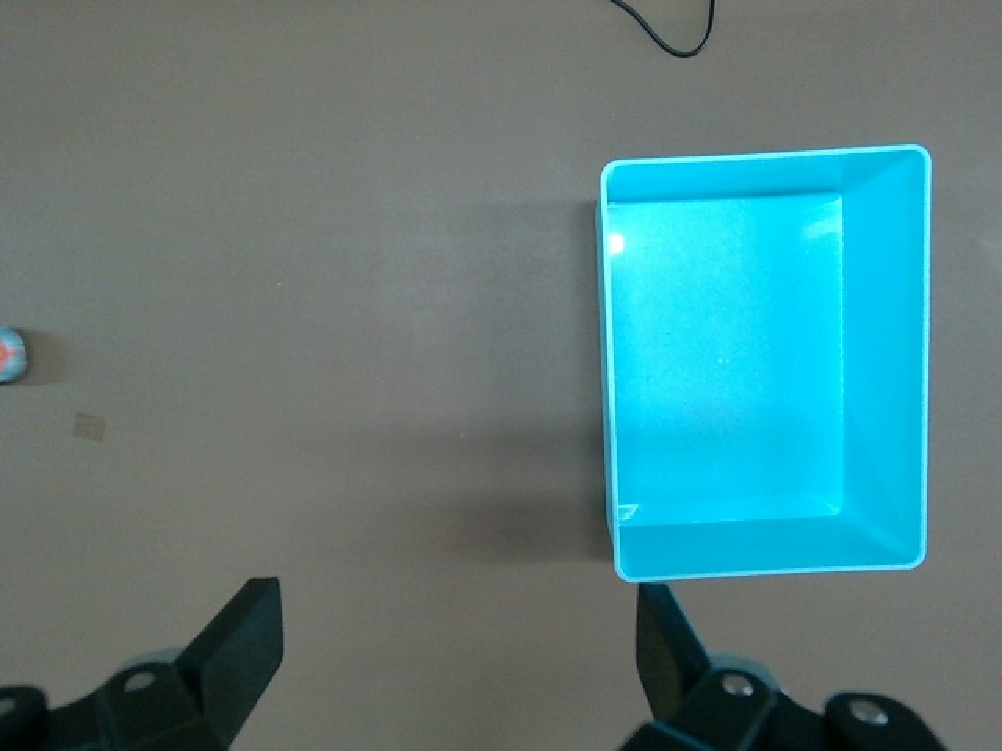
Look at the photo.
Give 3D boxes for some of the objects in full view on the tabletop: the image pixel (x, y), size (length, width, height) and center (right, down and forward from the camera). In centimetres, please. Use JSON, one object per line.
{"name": "blue plastic bin", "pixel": [764, 318], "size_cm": [32.1, 24.0, 10.1], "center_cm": [19.9, -0.6, 50.0]}

